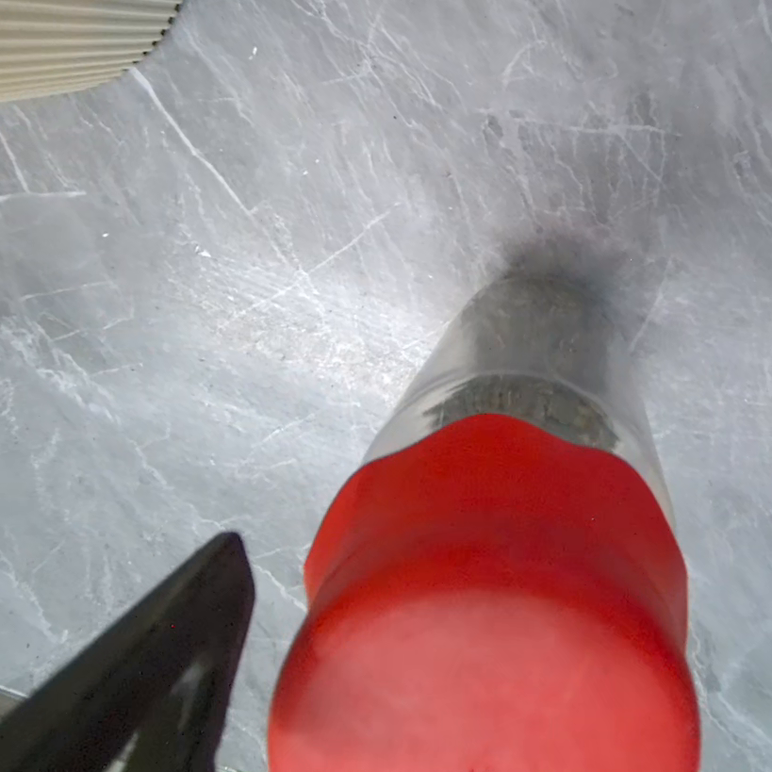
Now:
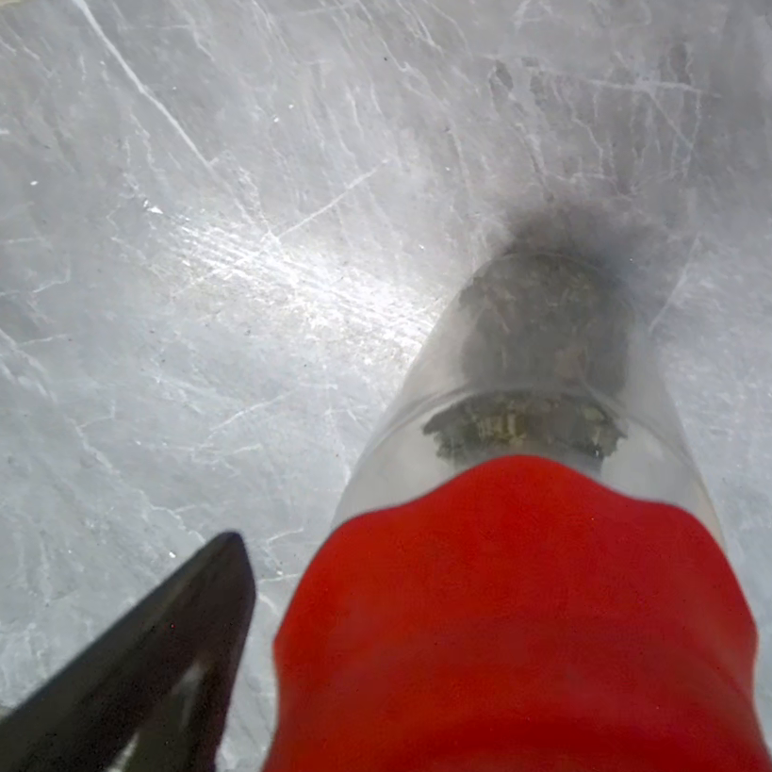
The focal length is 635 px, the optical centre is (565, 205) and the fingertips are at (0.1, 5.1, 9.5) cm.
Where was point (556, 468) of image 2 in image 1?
[526, 429]
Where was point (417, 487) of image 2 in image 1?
[402, 446]
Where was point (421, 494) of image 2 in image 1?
[404, 450]
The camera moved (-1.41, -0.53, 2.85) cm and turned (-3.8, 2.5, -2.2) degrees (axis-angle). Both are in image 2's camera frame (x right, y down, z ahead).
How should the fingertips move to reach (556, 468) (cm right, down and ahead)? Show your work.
Same point in image 1: (526, 429)
Lens distortion: small
Without the rotation = (526, 429) rotated by (3.8, -2.5, 2.2) degrees = (492, 381)
Parallax in y = 381 - 468 = -87 px
Pixels from centre = 381 - 205 = 176 px
Depth = (focal length * move down - pixels from centre * move ahead) / parallax = (635 * (-0.53) - 176 * 2.85) / (-87) = (-336.55 - 501.6) / (-87) = -838.15 / (-87) = 9.6 cm
Right of the camera ≈ -0.1 cm
Down from the camera ≈ 3.7 cm
From the fingertips = (right, down, depth) - fingertips = (-0.1, 3.7, 9.6) - (0.1, 5.1, 9.5) = (-0.2, -1.4, 0.1) cm
Between the fingers? maybe
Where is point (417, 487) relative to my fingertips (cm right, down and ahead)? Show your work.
Same point in image 1: (402, 446)
Lens distortion: small
Without the rotation = (402, 446) rotated by (3.8, -2.5, 2.2) degrees = (368, 395)
Parallax in y = 395 - 487 = -92 px
Pixels from centre = 395 - 205 = 190 px
Depth = (focal length * move down - pixels from centre * move ahead) / parallax = (635 * (-0.53) - 190 * 2.85) / (-92) = (-336.55 - 541.5) / (-92) = -878.05 / (-92) = 9.5 cm
Right of the camera ≈ -2.2 cm
Down from the camera ≈ 4.0 cm
From the fingertips = (right, down, depth) - fingertips = (-2.2, 4.0, 9.5) - (0.1, 5.1, 9.5) = (-2.3, -1.1, 0.0) cm
Between the fingers? maybe
